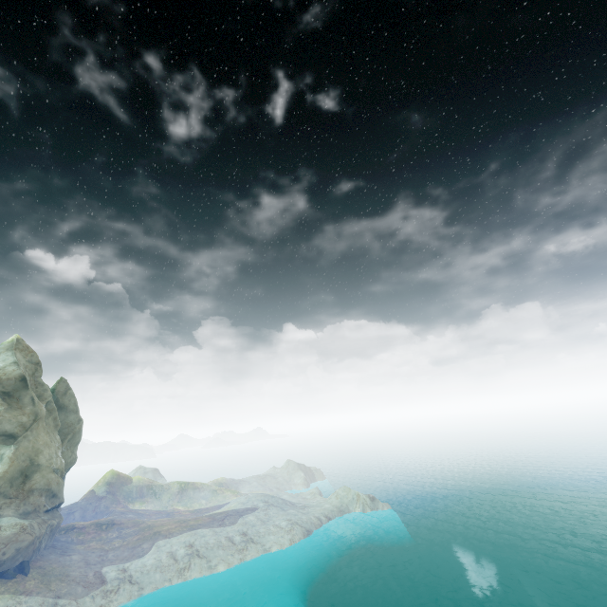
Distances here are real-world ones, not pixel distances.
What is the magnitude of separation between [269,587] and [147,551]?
55.2 feet

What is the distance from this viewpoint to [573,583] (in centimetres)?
4441

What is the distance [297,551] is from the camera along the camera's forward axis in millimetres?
42875

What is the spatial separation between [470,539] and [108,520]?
227ft

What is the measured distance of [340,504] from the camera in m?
56.9

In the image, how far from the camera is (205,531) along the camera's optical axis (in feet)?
144

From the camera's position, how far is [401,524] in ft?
175

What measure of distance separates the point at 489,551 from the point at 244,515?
47.2m

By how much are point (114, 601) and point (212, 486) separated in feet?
130

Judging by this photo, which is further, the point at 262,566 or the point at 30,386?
the point at 30,386

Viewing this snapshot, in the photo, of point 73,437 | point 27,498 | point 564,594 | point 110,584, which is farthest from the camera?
point 73,437

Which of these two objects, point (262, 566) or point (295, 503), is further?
point (295, 503)

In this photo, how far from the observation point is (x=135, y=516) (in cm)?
5278

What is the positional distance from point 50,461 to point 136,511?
868 inches

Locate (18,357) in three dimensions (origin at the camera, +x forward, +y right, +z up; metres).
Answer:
(47.56, -44.66, -8.40)

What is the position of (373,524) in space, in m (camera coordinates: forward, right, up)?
(53.56, 12.30, -39.08)

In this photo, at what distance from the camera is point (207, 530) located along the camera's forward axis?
4438cm

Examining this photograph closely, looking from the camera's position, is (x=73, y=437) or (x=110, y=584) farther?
(x=73, y=437)

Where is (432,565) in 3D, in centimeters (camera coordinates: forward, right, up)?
(4772, 2021, -4123)

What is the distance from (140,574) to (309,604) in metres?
20.6

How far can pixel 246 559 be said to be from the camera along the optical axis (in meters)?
40.0

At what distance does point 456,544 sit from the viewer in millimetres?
61625

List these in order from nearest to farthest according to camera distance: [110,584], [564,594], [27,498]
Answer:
[110,584]
[27,498]
[564,594]
